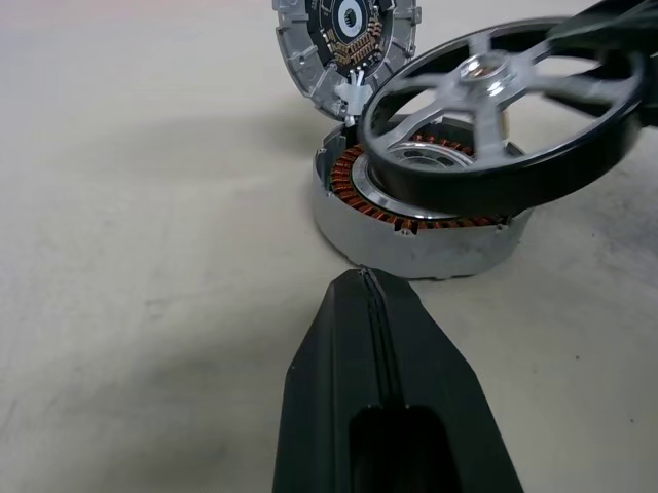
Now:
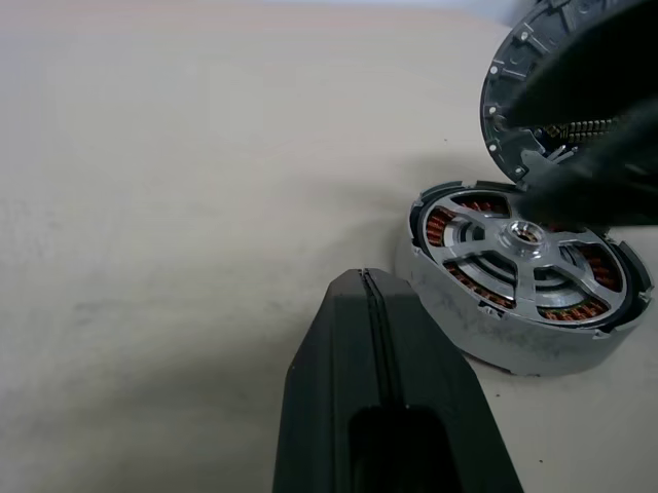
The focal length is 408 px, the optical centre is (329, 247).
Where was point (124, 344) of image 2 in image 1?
[180, 327]
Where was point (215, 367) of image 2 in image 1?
[271, 343]
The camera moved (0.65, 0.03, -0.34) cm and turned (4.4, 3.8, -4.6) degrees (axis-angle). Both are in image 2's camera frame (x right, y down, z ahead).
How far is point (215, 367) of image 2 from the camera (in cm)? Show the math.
Match in image 1: (271, 343)
Lens distortion: small
With the camera's turn undone = (271, 343) rotated by (-4.4, -3.8, 4.6) degrees = (232, 372)
Parallax in x = 232 - 215 = 17 px
Pixels from centre = 232 - 329 = -97 px
Depth = (focal length * move right - pixels from centre * move ahead) / parallax = (408 * 0.65 - (-97) * (-0.34)) / 17 = (265.2 - 32.98) / 17 = 232.22 / 17 = 13.7 cm
